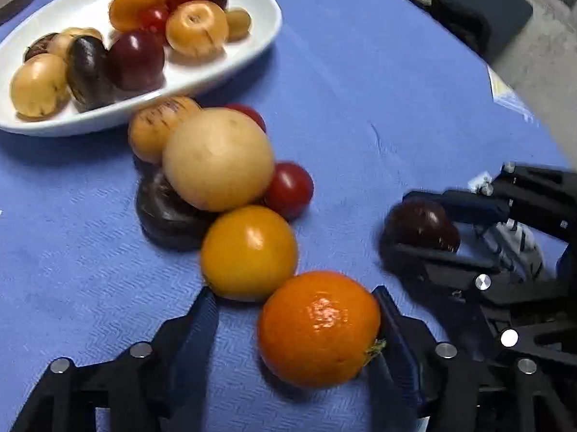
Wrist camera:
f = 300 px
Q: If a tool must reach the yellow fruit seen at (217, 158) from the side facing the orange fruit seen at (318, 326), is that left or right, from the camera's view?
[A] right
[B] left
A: A
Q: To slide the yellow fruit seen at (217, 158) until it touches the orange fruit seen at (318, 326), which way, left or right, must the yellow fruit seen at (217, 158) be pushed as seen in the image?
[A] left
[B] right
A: B
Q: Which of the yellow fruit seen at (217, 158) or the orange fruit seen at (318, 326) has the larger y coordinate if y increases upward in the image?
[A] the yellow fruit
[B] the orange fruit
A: A
